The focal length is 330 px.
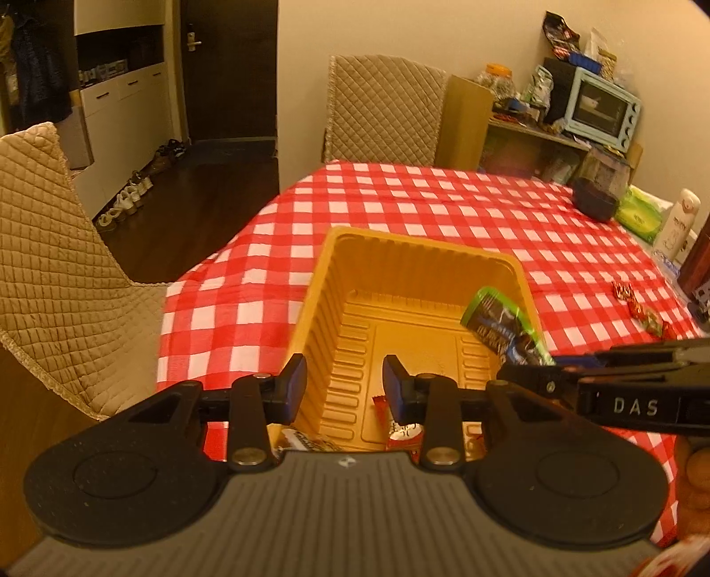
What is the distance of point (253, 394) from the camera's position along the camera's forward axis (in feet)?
0.29

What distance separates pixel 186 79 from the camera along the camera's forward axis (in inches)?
94.25

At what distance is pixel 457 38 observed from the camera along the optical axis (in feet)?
3.52

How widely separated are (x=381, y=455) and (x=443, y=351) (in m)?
0.28

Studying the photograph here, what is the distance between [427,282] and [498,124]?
0.94 meters

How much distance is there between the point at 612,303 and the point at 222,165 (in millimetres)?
2648

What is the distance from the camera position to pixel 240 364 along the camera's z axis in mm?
293

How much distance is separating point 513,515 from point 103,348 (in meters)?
0.85

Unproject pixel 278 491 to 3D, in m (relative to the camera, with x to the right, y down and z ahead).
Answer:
(-0.012, 0.038, 0.050)

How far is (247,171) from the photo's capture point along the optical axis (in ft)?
7.63

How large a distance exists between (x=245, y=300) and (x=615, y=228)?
2.600 ft

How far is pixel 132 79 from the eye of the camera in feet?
5.61

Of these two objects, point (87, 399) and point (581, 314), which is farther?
point (87, 399)

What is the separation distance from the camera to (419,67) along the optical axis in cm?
101.0

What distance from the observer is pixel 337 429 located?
0.26 meters

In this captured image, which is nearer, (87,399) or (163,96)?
(87,399)

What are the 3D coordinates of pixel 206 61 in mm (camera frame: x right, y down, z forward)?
(-1262, -1969, 2312)

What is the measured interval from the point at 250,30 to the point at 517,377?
308.7cm

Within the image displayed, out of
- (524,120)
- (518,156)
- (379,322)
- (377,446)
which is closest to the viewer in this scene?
(377,446)

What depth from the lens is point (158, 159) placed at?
2275 mm

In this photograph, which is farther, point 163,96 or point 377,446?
point 163,96

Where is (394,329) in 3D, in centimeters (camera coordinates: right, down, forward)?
(5.0, 5.1, 33.8)

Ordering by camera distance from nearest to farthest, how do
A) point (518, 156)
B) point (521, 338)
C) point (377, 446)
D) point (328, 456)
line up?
point (328, 456)
point (521, 338)
point (377, 446)
point (518, 156)
